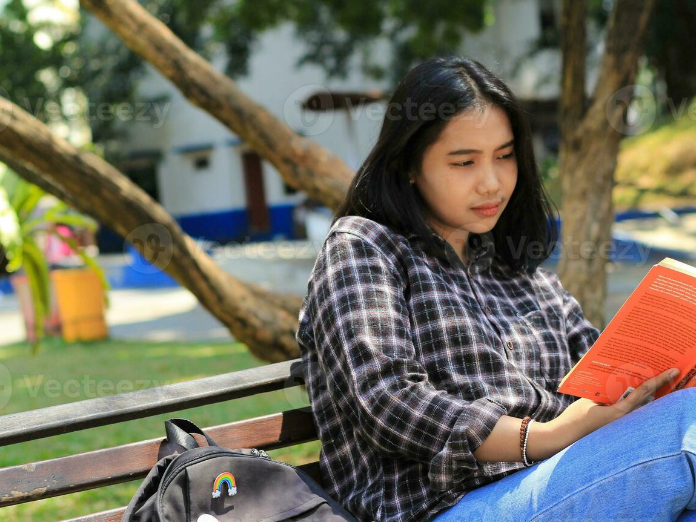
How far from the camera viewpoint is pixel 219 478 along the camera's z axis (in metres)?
1.68

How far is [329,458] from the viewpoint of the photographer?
203 cm

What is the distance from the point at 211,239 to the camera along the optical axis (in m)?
22.5

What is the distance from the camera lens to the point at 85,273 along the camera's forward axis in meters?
11.0

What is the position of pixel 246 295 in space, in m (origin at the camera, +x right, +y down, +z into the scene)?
(-0.44, 0.15, 3.91)

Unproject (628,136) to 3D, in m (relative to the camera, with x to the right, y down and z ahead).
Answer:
(5.66, -2.51, 18.30)

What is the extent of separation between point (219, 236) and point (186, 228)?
89cm

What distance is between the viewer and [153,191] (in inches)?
918

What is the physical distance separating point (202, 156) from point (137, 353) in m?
14.5

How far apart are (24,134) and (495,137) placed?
2208 mm

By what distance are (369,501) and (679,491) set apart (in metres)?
0.62

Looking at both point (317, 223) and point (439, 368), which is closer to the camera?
point (439, 368)

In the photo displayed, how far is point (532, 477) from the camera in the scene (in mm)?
1780

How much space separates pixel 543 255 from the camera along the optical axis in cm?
242

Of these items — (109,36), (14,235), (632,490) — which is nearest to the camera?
(632,490)

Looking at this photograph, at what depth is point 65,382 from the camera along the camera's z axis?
7215mm

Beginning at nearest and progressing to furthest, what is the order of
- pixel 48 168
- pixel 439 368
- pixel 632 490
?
pixel 632 490 → pixel 439 368 → pixel 48 168

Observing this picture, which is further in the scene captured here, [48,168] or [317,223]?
[317,223]

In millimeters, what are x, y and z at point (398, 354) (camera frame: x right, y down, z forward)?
(105, 192, 1861)

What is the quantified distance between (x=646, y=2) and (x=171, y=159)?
19.9 metres

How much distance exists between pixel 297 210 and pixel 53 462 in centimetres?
1868

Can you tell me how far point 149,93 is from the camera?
23.0m

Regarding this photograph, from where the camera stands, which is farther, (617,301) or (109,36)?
(109,36)
